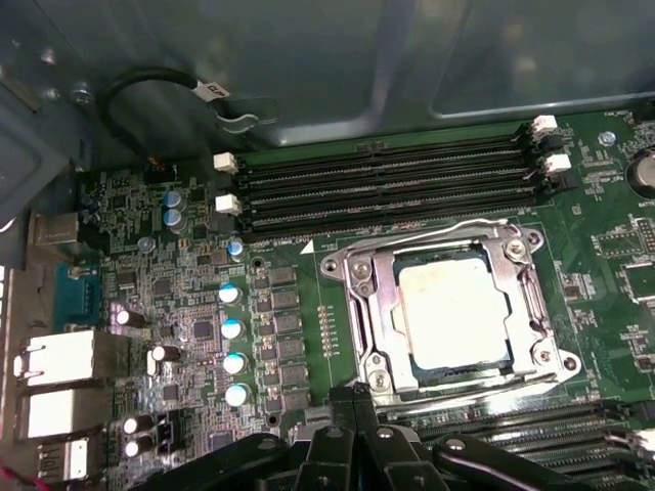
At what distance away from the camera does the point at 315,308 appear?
0.18 m

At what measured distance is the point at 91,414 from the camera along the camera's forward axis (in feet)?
0.49

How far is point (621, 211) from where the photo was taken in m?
0.19

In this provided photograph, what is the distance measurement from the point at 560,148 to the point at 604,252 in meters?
0.05

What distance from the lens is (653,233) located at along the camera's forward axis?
188mm

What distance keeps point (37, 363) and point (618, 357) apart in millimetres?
228

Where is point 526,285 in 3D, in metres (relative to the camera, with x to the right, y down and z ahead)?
(0.087, 0.016, 0.175)

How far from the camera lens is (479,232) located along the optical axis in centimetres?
18.3

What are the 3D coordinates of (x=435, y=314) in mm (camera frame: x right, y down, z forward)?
(46, 27, 168)

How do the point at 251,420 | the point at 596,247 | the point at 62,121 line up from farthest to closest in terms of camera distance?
the point at 596,247
the point at 251,420
the point at 62,121

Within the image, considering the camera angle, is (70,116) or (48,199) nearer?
(70,116)

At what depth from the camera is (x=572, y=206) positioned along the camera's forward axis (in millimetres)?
191

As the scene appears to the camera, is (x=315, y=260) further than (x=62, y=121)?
Yes

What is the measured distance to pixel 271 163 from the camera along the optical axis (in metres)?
0.19

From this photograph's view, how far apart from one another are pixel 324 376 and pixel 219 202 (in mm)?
86

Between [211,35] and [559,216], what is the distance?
16.8cm

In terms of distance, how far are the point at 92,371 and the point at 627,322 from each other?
8.55 inches

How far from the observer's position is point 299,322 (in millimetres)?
170

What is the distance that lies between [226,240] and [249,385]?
0.06 metres

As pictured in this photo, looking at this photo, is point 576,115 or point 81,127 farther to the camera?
point 576,115

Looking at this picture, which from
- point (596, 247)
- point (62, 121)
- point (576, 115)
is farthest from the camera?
point (576, 115)

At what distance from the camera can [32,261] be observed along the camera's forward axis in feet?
0.51

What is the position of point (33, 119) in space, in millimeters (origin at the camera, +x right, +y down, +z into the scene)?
(-92, -41, 126)
